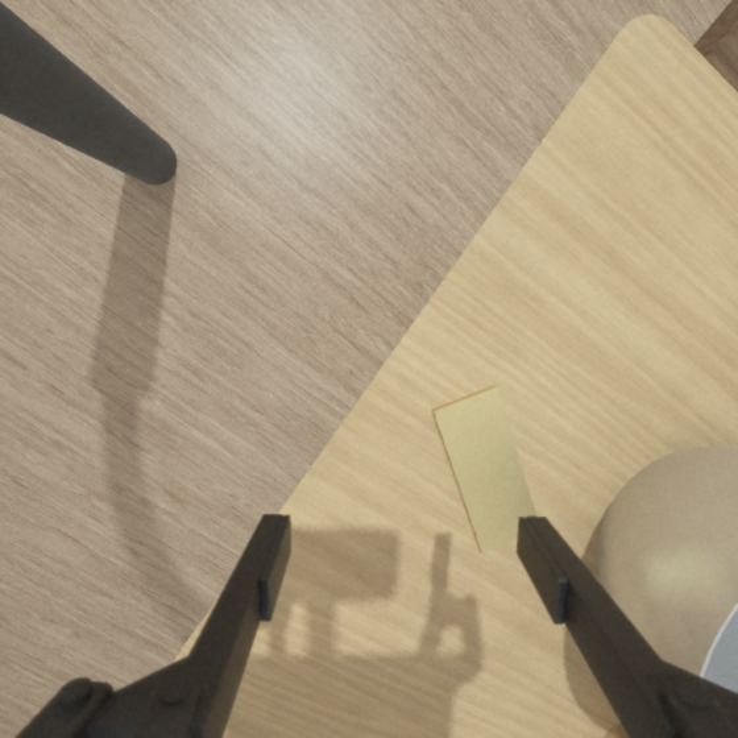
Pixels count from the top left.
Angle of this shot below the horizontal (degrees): 76
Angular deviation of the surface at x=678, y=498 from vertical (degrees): 14
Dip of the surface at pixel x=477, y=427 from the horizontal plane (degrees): 0
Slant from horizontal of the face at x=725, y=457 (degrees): 74
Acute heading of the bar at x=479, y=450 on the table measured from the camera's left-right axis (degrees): 70
